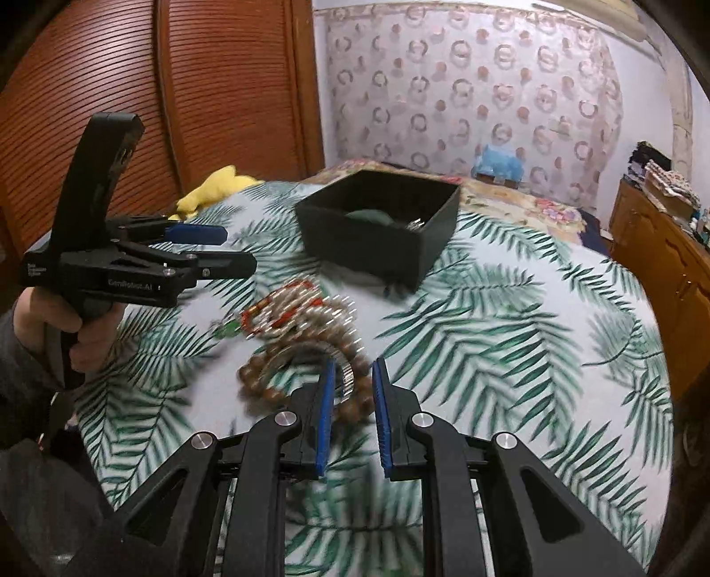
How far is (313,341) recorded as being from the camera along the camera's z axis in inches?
6.78

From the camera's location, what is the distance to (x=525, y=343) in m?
0.17

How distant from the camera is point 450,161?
1.82 metres

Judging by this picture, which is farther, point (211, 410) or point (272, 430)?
point (211, 410)

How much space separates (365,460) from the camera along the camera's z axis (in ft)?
0.43

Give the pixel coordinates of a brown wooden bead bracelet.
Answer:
(271, 385)

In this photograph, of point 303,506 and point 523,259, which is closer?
point 303,506

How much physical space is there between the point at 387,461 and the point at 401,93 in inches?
89.31

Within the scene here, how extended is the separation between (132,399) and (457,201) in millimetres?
354

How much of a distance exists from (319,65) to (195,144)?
1.71 m

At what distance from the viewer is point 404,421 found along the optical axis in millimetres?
81

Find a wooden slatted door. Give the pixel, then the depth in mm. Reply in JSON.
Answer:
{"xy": [199, 88], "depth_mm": 676}

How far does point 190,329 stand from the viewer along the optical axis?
0.701 ft

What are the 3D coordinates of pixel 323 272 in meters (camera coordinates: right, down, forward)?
(-0.028, -0.025, 0.256)

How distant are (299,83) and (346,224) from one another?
1.40m

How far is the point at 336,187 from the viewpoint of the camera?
286mm

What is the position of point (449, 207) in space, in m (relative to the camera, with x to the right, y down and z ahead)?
(0.089, -0.085, 0.233)

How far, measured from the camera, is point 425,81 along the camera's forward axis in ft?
4.85

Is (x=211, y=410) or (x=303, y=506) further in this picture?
(x=211, y=410)
